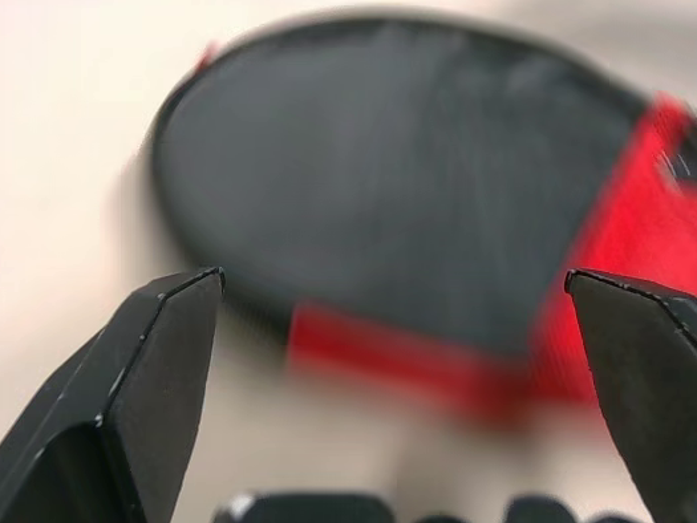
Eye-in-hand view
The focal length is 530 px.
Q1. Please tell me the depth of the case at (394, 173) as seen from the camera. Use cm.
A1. 18.4 centimetres

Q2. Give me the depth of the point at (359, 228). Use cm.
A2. 16.5 centimetres

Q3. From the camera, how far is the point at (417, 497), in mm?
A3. 112 millimetres

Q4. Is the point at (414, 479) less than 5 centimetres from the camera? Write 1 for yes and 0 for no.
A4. 0

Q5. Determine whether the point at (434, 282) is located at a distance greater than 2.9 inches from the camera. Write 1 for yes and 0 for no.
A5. 1

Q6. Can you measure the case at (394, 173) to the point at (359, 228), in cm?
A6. 3.1 centimetres

